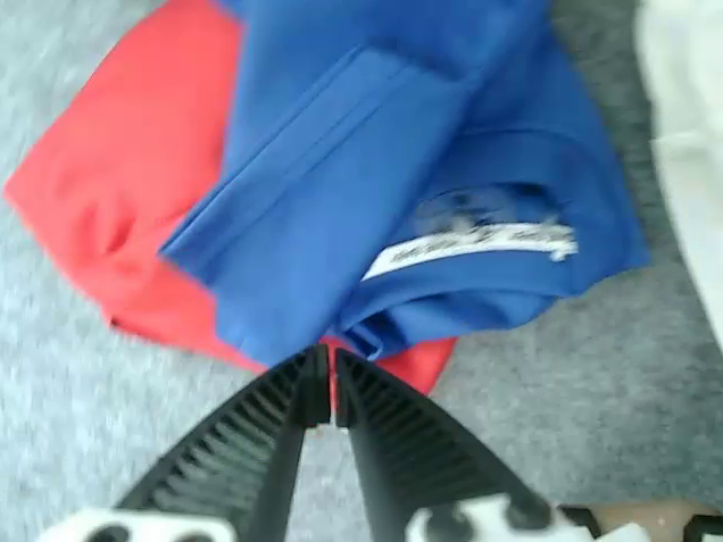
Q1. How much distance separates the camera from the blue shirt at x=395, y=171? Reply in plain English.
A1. The depth is 0.180 metres.

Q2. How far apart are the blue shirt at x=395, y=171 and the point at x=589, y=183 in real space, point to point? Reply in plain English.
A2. Estimated: 0.072 metres.

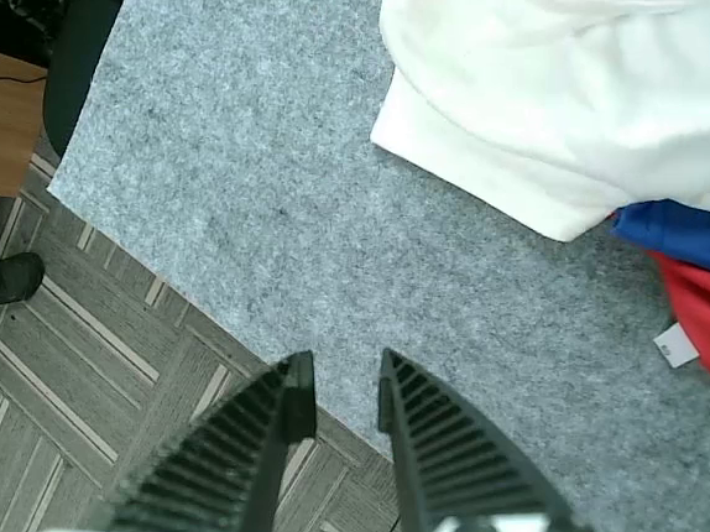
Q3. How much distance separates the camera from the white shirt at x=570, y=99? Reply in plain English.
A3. The depth is 0.217 metres.

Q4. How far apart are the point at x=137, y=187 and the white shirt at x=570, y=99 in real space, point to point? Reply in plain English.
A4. Estimated: 0.251 metres.

